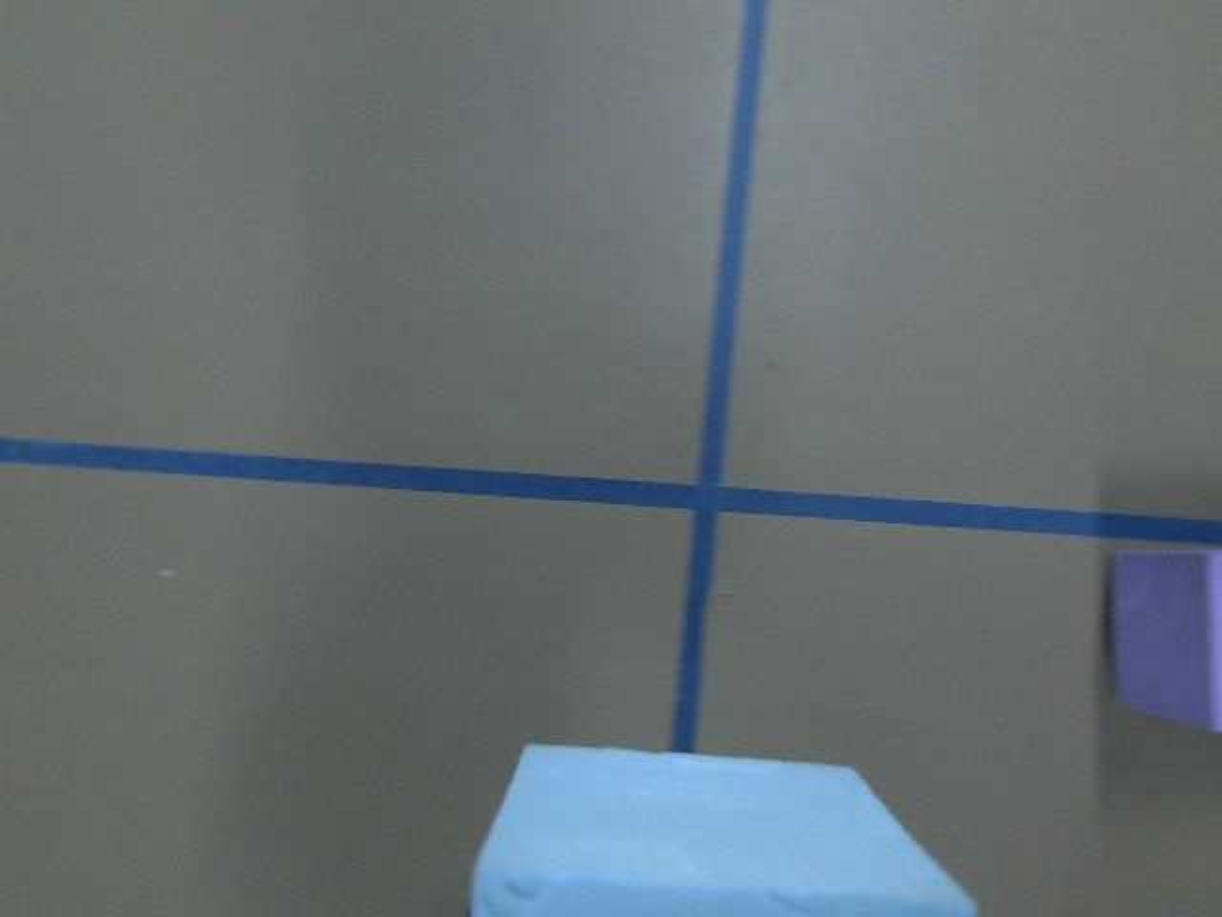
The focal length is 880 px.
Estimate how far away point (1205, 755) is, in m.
0.33
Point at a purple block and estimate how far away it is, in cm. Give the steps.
Position in the image: (1169, 639)
Endpoints: (1163, 551), (1163, 719)
Size in pixels = 719 - 551 = 168 px
Real size ≈ 5.8 cm
Depth = focal length * real size / size in pixels = 880 * 5.8 / 168 = 30.4 cm
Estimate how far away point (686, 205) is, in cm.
35.4
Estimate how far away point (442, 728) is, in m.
0.33
